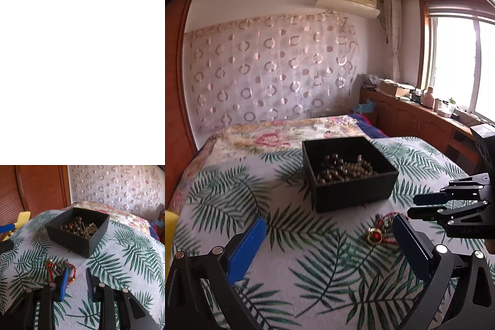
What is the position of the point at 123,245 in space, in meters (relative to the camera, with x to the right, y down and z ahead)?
(0.114, -0.006, 0.196)

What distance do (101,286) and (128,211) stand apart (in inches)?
83.00

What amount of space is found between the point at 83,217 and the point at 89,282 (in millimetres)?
208

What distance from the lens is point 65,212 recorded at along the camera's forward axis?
22.1 centimetres

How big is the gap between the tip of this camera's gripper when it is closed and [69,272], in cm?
2.9

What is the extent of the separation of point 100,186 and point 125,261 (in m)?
2.028

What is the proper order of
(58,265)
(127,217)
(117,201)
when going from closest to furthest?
1. (58,265)
2. (127,217)
3. (117,201)

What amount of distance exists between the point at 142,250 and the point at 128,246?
0.050 m

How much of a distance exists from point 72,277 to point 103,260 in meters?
0.077

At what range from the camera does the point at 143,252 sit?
6.98 inches

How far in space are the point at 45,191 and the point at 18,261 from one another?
1.038 meters

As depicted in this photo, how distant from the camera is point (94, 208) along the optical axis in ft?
3.648

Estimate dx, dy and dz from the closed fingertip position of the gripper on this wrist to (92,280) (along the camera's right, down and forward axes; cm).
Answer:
(2.0, -0.2, -4.1)

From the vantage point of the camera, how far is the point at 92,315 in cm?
9.3

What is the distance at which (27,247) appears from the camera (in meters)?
0.204

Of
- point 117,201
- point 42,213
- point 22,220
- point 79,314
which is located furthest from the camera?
point 117,201

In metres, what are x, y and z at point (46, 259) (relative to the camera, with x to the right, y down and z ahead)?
(-0.086, 0.028, 0.172)

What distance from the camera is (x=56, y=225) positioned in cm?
21.1

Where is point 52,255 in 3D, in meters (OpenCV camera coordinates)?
(-0.072, 0.019, 0.181)

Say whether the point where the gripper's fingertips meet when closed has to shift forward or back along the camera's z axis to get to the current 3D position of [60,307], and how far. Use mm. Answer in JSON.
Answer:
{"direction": "back", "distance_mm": 24}

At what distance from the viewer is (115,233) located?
0.233 m

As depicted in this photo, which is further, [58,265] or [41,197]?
[41,197]

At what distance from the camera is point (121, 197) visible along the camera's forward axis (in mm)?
1414

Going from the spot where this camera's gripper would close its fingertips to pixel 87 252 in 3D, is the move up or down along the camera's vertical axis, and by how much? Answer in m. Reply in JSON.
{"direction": "up", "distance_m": 0.031}

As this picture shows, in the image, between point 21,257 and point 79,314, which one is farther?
point 21,257

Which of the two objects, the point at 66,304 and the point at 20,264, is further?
the point at 20,264

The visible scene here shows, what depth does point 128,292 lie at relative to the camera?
0.206 ft
